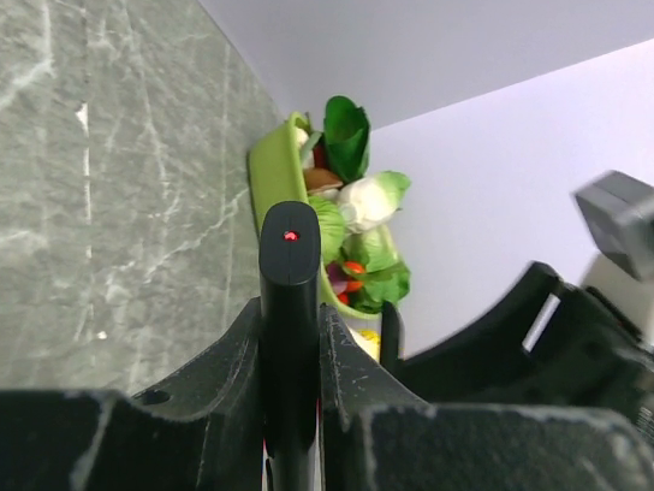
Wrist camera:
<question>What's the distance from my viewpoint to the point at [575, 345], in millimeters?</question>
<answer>The depth is 221 millimeters.</answer>
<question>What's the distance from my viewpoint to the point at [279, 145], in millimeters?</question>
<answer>The depth is 600 millimeters.</answer>
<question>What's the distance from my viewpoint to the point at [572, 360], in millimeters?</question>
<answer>The depth is 216 millimeters.</answer>
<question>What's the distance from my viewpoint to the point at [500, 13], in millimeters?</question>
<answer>The depth is 765 millimeters.</answer>
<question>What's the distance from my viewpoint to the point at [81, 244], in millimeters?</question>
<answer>The depth is 306 millimeters.</answer>
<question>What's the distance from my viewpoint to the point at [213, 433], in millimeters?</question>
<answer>The depth is 57 millimeters.</answer>
